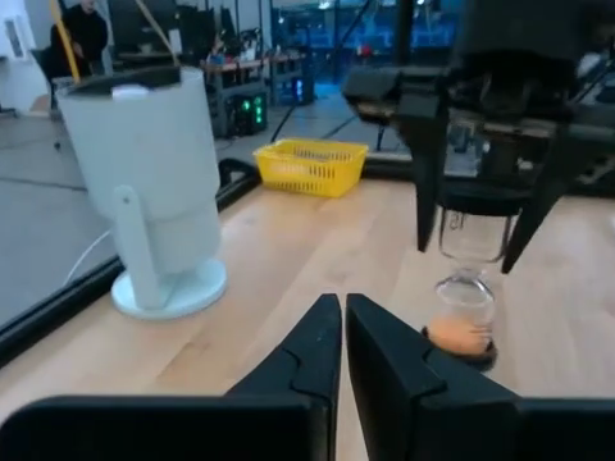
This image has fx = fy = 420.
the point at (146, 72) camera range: 13.2 in
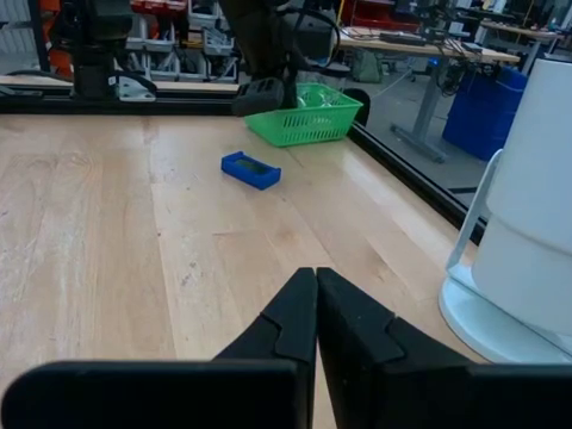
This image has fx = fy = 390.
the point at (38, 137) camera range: 18.3 in
